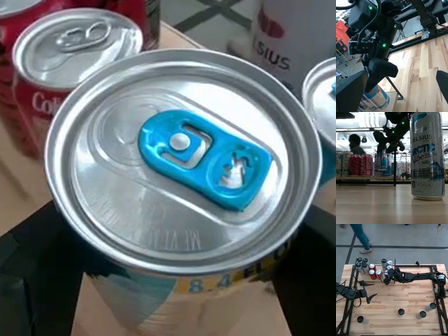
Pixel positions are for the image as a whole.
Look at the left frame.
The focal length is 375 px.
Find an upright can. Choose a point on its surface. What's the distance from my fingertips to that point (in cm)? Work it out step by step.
Where the fingertips would meet: pixel (181, 203), depth ≈ 10.9 cm
Upright can: pixel (182, 182), depth ≈ 6.5 cm
Forward = object depth - fingertip depth = 6.5 - 10.9 = -4.4 cm
Right of the fingertips ≈ -0.4 cm
Down from the fingertips ≈ -1.1 cm
Distance = sqrt(forward^2 + right^2 + down^2) = sqrt((-4.4)^2 + (-0.4)^2 + (-1.1)^2) = 4.6 cm
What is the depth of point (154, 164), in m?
0.067
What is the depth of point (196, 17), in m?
1.819
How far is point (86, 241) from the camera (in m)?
0.061
